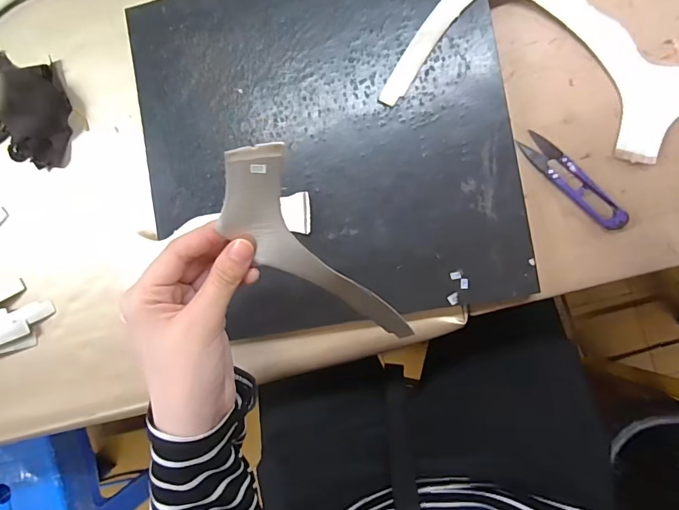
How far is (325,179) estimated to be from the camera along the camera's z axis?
0.35 meters

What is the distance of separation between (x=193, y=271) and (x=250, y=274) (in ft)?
0.13

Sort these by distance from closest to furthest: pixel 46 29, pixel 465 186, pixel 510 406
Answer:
pixel 465 186 → pixel 46 29 → pixel 510 406

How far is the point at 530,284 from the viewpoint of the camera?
344 mm

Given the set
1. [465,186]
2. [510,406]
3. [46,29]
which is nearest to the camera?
[465,186]

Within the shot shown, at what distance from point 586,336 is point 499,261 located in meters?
0.81

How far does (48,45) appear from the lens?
1.247 ft

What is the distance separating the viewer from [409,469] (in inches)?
16.87

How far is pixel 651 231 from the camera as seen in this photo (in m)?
0.36

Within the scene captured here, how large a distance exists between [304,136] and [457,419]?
402 millimetres

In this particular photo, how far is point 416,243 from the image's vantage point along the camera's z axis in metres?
0.35

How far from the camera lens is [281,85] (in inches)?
13.78

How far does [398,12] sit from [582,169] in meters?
0.19

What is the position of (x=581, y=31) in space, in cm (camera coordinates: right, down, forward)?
(19.3, -18.0, 36.0)

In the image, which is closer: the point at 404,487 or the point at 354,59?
the point at 354,59

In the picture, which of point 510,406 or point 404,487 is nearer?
point 404,487

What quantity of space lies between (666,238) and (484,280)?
0.14m

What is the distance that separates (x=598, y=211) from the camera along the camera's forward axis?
0.36 m

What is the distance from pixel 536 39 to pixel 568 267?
18.6 centimetres

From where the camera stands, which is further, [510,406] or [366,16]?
[510,406]

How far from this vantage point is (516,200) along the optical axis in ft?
1.13

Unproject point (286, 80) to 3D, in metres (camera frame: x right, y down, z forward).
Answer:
(-0.045, -0.145, 0.350)

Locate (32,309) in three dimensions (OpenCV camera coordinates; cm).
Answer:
(-29.1, 5.1, 38.3)
